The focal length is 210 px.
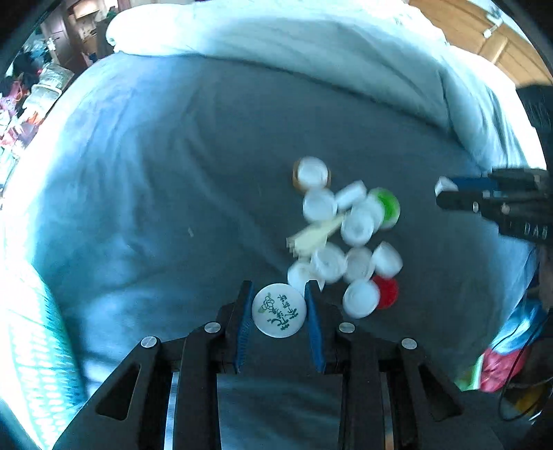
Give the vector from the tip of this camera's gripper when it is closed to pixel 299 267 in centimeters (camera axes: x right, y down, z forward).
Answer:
(1.8, -1.1, 2.8)

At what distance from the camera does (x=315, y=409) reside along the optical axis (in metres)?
0.125

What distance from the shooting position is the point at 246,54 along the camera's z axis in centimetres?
29.2

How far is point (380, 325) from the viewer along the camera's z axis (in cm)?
15.3

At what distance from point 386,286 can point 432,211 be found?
0.122 meters

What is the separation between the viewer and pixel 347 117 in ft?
0.832

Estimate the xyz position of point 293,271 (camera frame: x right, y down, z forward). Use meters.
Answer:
(0.013, 0.027, 0.157)

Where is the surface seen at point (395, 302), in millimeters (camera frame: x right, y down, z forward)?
(107, 60, 162)

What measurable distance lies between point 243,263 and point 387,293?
4.88 inches

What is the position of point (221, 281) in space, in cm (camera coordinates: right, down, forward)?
(-4.3, 3.6, 16.2)

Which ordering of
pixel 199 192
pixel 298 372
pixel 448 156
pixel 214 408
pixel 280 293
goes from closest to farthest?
1. pixel 214 408
2. pixel 280 293
3. pixel 298 372
4. pixel 199 192
5. pixel 448 156

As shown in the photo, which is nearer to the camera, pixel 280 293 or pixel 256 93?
pixel 280 293

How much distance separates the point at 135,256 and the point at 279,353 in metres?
0.150

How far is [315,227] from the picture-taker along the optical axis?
18.2 centimetres

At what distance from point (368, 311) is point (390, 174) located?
0.159 meters

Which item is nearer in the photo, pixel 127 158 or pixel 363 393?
pixel 363 393

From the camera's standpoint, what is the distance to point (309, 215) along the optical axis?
18.5 centimetres

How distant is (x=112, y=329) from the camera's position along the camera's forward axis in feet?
0.445

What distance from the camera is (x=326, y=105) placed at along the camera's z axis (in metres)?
0.262

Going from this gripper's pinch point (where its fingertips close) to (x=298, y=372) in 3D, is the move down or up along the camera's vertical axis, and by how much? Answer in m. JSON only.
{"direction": "down", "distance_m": 0.069}

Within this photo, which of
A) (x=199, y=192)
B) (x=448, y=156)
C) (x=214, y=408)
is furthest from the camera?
(x=448, y=156)

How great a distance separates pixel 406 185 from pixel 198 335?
25.2 cm

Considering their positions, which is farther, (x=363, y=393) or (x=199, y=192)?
(x=199, y=192)

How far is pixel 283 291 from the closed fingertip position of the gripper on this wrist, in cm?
2.7

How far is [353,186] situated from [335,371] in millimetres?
156

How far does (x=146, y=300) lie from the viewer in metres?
0.150

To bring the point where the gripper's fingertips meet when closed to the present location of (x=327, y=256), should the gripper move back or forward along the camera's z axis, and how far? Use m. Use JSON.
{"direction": "forward", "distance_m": 0.029}
